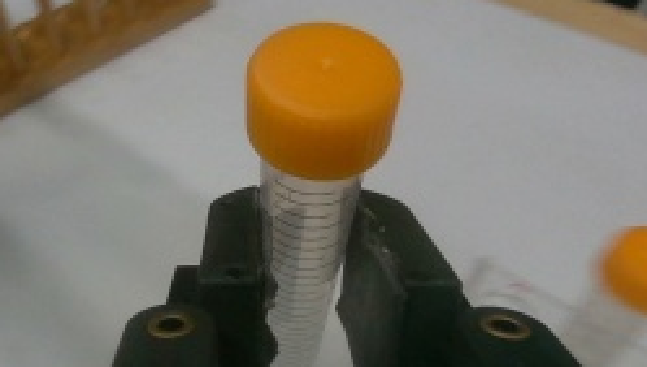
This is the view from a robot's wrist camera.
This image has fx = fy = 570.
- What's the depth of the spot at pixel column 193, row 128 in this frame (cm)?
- 34.7 cm
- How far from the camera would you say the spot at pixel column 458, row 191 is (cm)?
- 32.9 cm
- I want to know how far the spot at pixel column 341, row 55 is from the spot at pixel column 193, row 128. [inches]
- 11.6 in
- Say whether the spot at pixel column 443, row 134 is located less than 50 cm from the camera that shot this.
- yep
